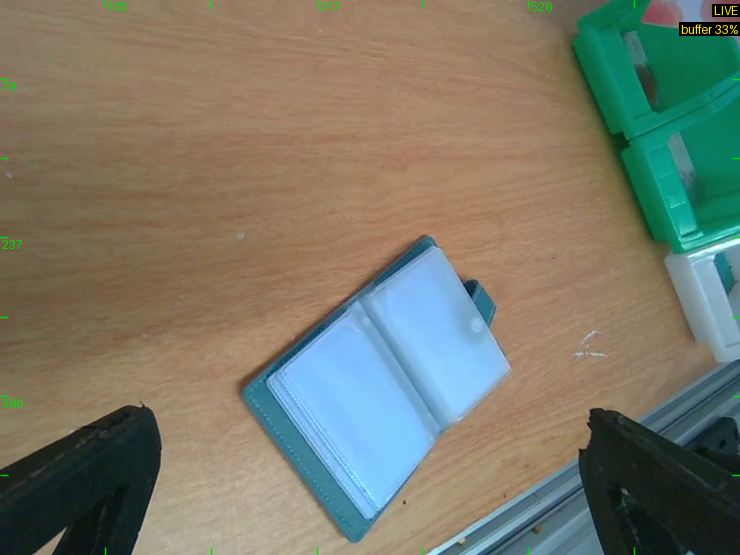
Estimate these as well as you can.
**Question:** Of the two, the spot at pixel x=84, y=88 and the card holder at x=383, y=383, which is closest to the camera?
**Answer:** the spot at pixel x=84, y=88

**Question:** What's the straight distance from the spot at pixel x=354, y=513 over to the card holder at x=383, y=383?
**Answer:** roughly 69mm

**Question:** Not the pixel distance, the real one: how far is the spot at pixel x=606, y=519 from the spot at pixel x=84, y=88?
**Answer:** roughly 253mm

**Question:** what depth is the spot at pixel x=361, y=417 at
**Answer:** roughly 245mm

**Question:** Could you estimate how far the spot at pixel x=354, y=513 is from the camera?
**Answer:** roughly 236mm

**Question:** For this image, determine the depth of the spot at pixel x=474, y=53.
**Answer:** roughly 362mm

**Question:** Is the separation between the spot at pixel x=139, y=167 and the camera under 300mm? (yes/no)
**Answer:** yes

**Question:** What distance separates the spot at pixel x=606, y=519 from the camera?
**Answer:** roughly 83mm

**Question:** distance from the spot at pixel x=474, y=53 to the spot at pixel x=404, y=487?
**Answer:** roughly 325mm

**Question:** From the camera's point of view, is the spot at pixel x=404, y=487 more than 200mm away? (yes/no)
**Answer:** yes

